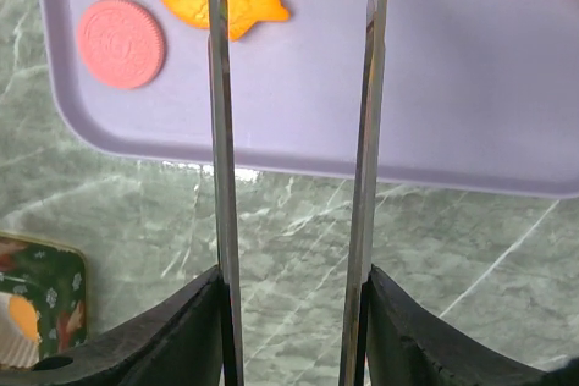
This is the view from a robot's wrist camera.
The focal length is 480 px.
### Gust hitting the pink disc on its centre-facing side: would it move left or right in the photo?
left

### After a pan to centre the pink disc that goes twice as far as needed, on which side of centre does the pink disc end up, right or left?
right

